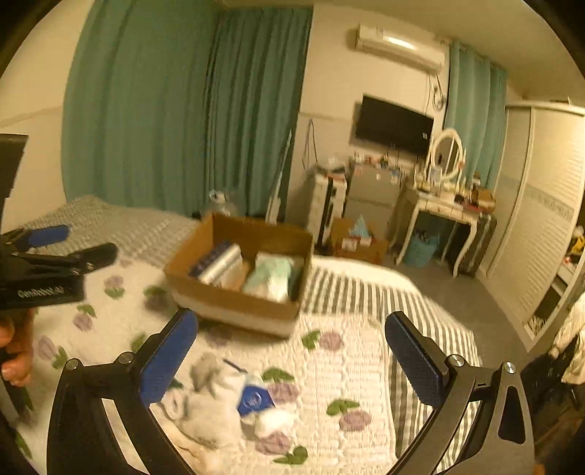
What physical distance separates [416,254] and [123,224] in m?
2.090

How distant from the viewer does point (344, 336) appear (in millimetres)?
371

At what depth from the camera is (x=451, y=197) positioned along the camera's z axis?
1.659 m

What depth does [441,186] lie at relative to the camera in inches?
67.82

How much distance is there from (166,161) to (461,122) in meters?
2.741

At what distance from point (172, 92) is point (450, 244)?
301.4cm

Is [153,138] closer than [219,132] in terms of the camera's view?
Yes

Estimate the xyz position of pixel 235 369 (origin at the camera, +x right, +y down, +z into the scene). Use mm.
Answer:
(-72, 160, 252)

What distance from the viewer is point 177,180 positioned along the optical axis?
1.715m

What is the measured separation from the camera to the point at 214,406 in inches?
8.43

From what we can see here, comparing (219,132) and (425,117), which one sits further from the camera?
(219,132)

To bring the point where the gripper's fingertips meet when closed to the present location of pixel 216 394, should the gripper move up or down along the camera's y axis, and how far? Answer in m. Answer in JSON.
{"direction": "down", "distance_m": 0.153}

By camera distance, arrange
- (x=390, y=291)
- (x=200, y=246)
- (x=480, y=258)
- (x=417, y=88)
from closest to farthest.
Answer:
(x=200, y=246)
(x=390, y=291)
(x=417, y=88)
(x=480, y=258)

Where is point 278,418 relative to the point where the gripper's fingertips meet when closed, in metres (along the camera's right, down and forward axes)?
(-0.019, 0.190, 0.101)

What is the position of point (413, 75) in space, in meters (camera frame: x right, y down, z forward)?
(1.172, -1.630, 1.468)

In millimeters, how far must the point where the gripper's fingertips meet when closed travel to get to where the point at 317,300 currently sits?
333

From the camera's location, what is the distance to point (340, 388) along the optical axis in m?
0.290

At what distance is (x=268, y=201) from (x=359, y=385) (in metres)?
2.095

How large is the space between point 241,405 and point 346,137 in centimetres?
210.9

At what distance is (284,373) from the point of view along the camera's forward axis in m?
0.312

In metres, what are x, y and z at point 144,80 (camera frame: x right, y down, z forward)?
(-0.966, -1.075, 0.934)

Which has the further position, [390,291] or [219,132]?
[219,132]

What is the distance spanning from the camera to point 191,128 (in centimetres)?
170.9

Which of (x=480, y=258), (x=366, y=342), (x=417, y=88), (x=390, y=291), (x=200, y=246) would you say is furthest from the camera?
(x=480, y=258)

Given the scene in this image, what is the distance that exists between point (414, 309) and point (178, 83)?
2.040m

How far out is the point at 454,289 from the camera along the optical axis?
1665 millimetres

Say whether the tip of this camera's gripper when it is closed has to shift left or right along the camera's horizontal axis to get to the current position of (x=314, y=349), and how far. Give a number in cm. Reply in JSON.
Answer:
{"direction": "right", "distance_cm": 3.7}
